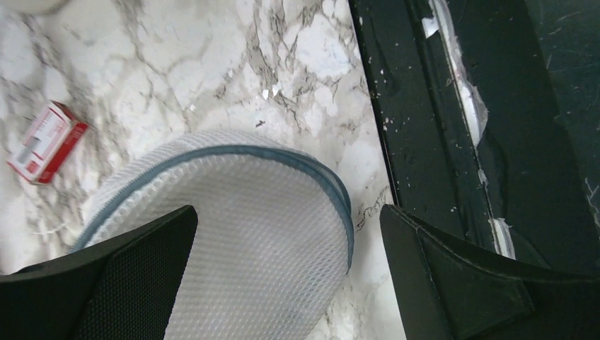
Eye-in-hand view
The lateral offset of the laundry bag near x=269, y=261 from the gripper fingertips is 1.3 centimetres to the left.
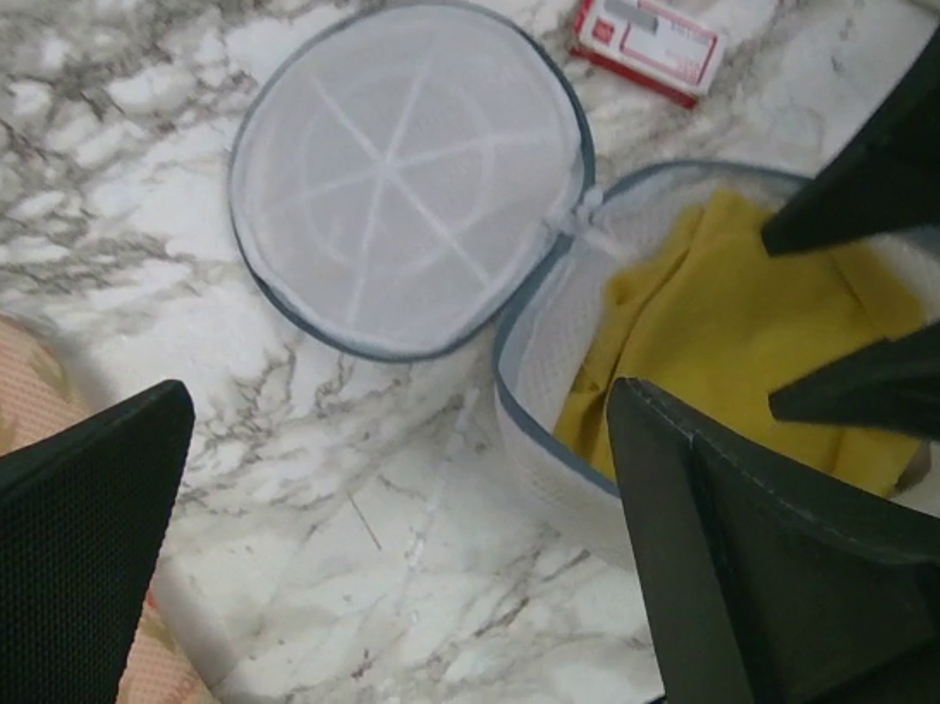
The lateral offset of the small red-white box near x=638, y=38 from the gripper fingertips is 10.7 centimetres to the right.
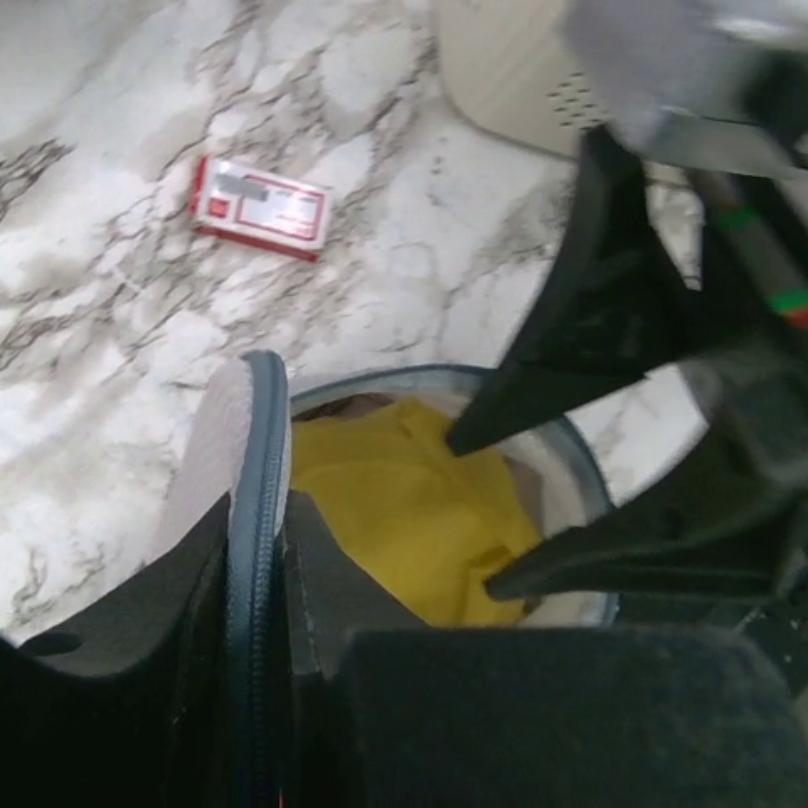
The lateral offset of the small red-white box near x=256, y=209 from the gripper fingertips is 1.1 centimetres to the left.
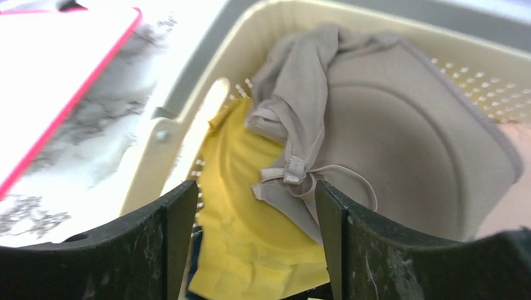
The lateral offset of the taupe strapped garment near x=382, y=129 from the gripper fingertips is 8.1 centimetres to the right.
